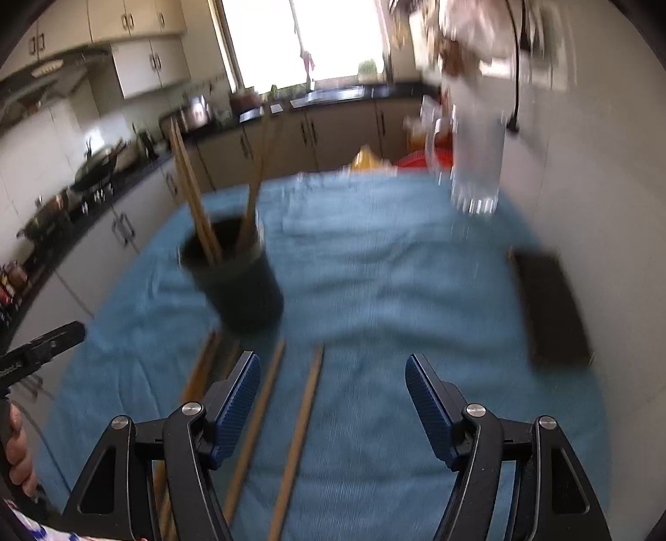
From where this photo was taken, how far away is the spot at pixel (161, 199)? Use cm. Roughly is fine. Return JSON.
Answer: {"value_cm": 115}
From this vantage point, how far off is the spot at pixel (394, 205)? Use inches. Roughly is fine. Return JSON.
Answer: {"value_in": 16}
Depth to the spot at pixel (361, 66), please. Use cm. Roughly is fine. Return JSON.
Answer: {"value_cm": 143}
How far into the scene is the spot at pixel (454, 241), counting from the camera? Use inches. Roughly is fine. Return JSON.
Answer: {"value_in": 12}
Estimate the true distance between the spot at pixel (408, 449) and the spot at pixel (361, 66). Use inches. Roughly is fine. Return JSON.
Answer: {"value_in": 79}
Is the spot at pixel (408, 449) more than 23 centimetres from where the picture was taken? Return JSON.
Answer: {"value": false}
